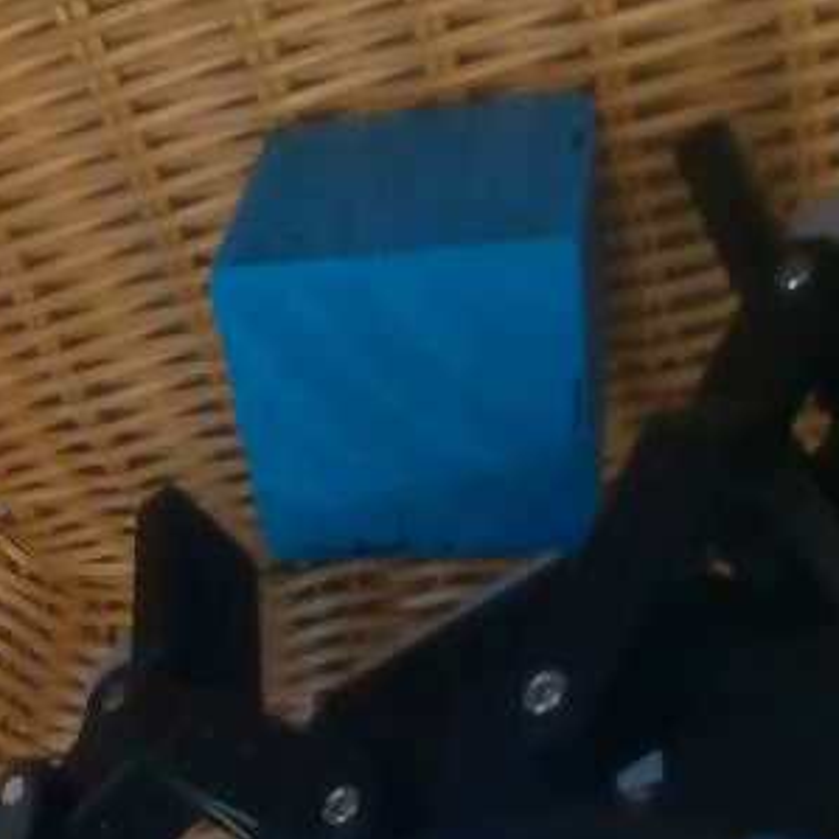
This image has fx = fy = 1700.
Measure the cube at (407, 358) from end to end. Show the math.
Physical span: about 6.9 cm
Edge pixels: (399, 113), (415, 556)
Span in pixels = sqrt((415 - 399)^2 + (556 - 113)^2) = 443 px
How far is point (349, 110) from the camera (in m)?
0.27
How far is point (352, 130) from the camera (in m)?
0.26
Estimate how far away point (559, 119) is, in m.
0.25
